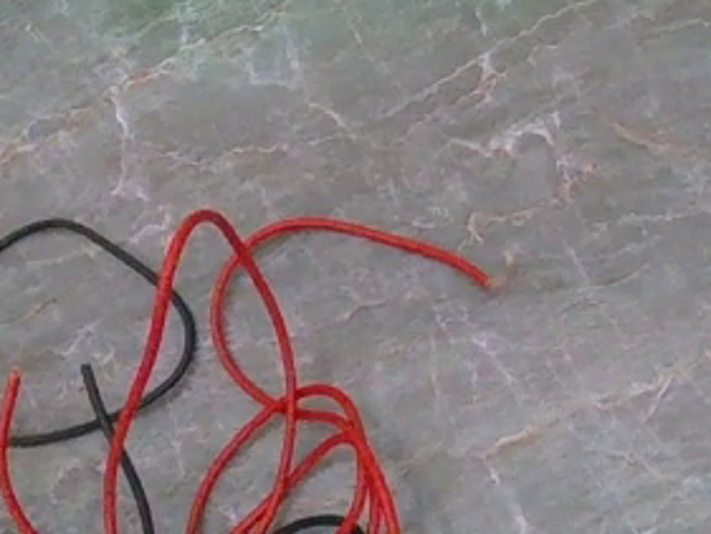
1. The point at x=560, y=21 is how far from the point at x=142, y=203 in metres?
In the real scene, the point at x=142, y=203 and the point at x=560, y=21 are separated by 0.158 m, point to point.
2. Camera-to-point at x=142, y=203 range in metres?
The distance between the lens and the point at x=142, y=203 is 0.353 m.
3. Is the separation between the point at x=213, y=322 and the camera under 0.18 m? Write 1 for yes and 0 for no.
0
4. How far does the point at x=228, y=46 lie from the point of view of this shot in metres?
From where the picture was taken, the point at x=228, y=46 is about 0.364 m away.
